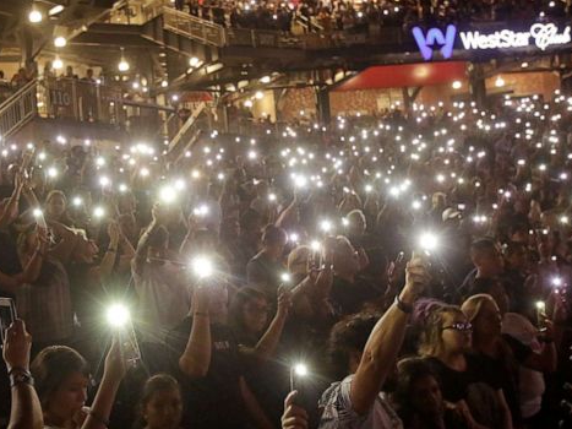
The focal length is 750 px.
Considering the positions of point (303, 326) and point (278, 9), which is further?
point (278, 9)

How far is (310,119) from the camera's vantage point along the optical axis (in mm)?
34750

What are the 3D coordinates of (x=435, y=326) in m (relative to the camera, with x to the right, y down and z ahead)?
(0.88, 0.68, 4.70)

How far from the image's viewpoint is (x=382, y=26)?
30.6 m

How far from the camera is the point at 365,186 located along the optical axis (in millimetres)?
12622

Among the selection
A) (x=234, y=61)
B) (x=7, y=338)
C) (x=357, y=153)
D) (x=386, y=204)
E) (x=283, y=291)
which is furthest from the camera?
(x=234, y=61)

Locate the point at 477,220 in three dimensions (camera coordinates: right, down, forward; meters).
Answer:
(2.46, 0.09, 10.45)

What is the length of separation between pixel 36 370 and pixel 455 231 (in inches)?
278

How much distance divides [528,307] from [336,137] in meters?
16.5

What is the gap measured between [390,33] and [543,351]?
85.2 ft

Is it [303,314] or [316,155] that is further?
[316,155]

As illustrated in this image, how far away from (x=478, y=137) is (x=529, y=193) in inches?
290

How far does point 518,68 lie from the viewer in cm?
3900

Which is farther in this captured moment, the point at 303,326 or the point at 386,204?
the point at 386,204

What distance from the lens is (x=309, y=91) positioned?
39.1m

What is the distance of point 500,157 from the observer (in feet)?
54.4

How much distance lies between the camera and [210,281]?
487 centimetres

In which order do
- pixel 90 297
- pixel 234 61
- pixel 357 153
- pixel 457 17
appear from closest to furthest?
pixel 90 297
pixel 357 153
pixel 234 61
pixel 457 17

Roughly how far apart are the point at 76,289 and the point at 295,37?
78.6 ft

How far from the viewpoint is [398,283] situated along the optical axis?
7.43 meters

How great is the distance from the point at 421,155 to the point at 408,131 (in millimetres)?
6614

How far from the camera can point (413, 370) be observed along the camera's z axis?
392cm

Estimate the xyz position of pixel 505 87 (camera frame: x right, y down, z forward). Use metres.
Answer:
(11.62, -6.78, 43.81)
